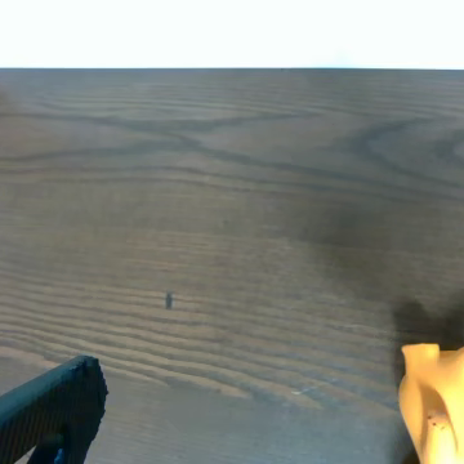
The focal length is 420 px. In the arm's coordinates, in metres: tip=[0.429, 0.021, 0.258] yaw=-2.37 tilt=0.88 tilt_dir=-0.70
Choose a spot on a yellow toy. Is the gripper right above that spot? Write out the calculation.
Yellow toy: at (455, 432)
Where the gripper would land: (332, 408)
Error right in the image ≈ 0.078 m
Error up in the image ≈ -0.016 m
Image right, in the arm's axes = (cos(yaw), sin(yaw)) = (cos(-2.37), sin(-2.37)) = (-0.717, -0.697)
Image up, in the arm's axes = (-sin(yaw), cos(yaw)) = (0.697, -0.717)
Move = error right * image right + error up * image up = 0.078 * (-0.717, -0.697) + (-0.016) * (0.697, -0.717) = (-0.067, -0.043) m
New position = tip + move = (0.429, 0.021) + (-0.067, -0.043) = (0.362, -0.022) m
Length of the move = sqrt((-0.067)^2 + (-0.043)^2) = 0.080 m
Lined up (within 0.02 m)? 0.080 >= 0.02, so no
